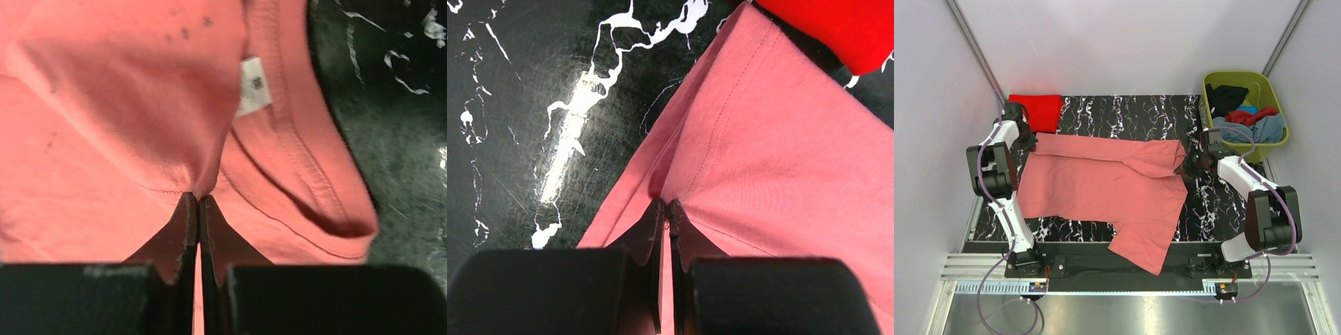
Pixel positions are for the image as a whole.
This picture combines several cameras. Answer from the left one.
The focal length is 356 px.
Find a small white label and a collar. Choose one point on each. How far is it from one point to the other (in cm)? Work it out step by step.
Small white label: pixel (252, 85), depth ≈ 18.9 cm
Collar: pixel (298, 143), depth ≈ 18.9 cm
Gap across the image ≈ 3.9 cm
Depth gap = 18.9 - 18.9 = 0.0 cm
Straight-line distance = √(gap across the image² + depth gap²) = √(3.9² + 0.0²) = 3.9 cm
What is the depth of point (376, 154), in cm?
17.4
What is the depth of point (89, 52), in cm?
23.1
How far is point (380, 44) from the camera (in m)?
0.152
